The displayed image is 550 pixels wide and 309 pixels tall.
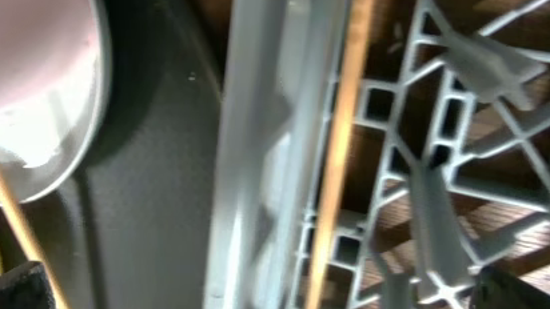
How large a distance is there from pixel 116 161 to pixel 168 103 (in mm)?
49

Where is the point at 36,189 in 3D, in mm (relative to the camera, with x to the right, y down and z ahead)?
(-130, 19, 231)

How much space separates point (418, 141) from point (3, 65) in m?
0.159

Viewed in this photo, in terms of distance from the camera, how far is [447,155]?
0.575 feet

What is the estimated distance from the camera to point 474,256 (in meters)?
0.174

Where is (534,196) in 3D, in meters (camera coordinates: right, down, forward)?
(0.100, 0.016, 0.172)

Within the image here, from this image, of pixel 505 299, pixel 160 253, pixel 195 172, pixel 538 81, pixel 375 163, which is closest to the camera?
pixel 505 299

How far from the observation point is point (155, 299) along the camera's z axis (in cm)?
25.7

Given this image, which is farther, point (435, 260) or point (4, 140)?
point (4, 140)

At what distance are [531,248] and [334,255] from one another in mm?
83

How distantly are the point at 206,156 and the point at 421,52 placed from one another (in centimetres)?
11.1

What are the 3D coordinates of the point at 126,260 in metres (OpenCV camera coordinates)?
(-0.087, 0.062, 0.254)

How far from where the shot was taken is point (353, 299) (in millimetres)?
207

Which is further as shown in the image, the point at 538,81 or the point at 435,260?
the point at 538,81

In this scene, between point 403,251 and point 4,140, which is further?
point 4,140

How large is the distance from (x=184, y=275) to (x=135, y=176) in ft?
0.204

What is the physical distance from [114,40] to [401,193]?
15.4 centimetres

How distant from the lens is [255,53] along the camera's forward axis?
94 mm

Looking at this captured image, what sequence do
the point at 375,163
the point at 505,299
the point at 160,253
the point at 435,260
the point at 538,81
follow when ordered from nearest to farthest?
the point at 505,299 → the point at 435,260 → the point at 538,81 → the point at 375,163 → the point at 160,253

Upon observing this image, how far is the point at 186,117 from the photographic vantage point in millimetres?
213

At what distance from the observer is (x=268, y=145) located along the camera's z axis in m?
0.111

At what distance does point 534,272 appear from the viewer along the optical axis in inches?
7.65

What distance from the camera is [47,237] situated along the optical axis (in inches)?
10.43
